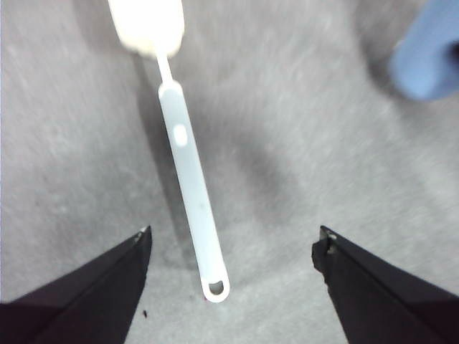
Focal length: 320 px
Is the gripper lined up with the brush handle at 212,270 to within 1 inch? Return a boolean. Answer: False
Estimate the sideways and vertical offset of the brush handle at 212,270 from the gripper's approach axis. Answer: The gripper should go 1.7 centimeters left and 7.6 centimeters down.
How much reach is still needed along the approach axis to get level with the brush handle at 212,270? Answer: About 8.8 centimeters along the axis.
